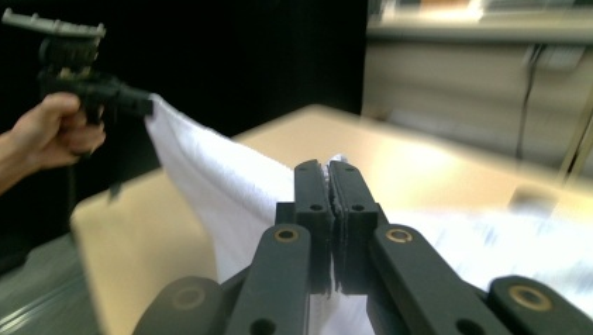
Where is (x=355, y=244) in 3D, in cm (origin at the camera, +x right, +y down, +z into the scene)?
(1.5, 1.9, 7.7)

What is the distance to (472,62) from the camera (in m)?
1.44

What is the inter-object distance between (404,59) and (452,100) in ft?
1.11

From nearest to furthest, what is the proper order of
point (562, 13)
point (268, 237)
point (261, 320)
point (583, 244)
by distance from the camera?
point (261, 320)
point (268, 237)
point (583, 244)
point (562, 13)

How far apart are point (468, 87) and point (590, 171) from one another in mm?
619

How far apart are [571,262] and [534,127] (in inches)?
54.20

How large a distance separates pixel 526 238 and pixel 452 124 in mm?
1473

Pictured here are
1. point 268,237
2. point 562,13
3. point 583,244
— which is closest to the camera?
point 268,237

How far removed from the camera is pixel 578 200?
0.38m

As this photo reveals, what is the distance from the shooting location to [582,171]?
132.9 centimetres

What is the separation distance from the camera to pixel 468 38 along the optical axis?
1404 mm

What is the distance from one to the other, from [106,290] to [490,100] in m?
1.67

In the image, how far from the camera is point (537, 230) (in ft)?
1.16

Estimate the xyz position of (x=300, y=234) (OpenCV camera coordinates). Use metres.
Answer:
(0.001, 0.015, 0.069)

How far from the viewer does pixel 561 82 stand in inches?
48.88

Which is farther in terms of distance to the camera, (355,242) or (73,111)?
(73,111)

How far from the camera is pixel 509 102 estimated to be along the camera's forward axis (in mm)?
1415

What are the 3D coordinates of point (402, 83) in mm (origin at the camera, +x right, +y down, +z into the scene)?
(605, -480, 1749)

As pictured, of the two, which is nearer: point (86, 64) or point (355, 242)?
point (355, 242)

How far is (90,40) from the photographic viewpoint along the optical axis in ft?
1.15

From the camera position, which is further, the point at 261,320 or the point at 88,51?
the point at 88,51

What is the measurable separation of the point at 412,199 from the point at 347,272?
0.38 metres

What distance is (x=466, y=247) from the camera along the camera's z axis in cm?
35.0
